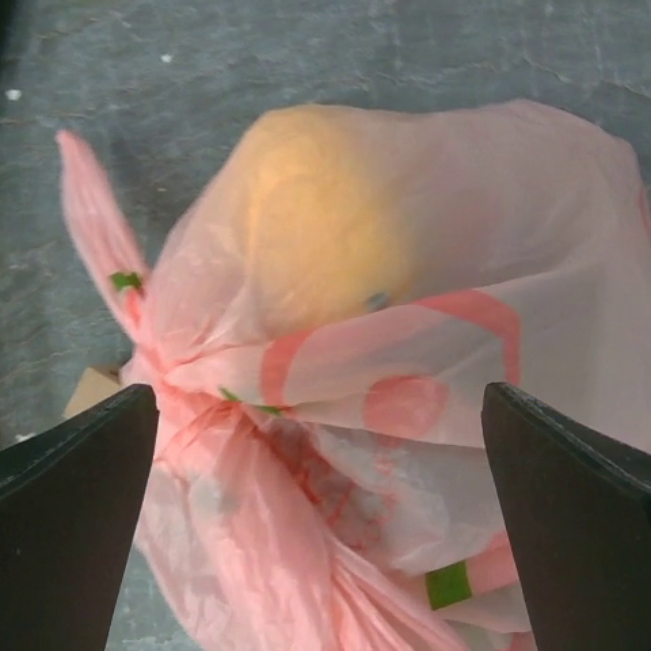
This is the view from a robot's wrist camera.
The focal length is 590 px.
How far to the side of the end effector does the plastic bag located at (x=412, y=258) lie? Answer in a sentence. Relative to the jaws, the side-to-side position of the plastic bag is 28mm right.
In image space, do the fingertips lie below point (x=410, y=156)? Yes.
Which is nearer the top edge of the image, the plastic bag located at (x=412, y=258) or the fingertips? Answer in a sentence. The plastic bag located at (x=412, y=258) is closer to the top edge than the fingertips.
